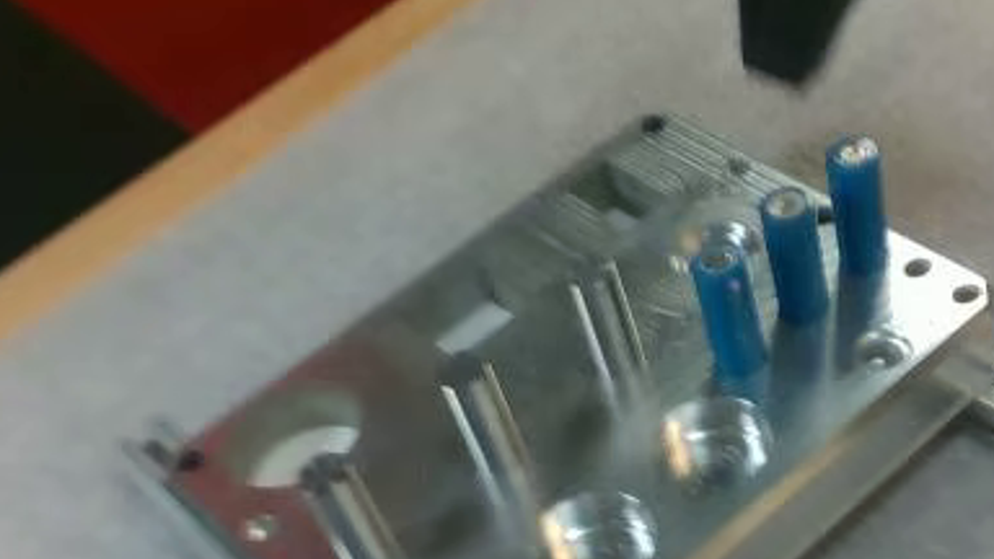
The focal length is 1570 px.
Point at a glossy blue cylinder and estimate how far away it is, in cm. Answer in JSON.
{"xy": [720, 270], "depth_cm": 49.7}
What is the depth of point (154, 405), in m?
0.662
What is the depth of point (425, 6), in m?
0.822
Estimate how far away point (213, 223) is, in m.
0.734
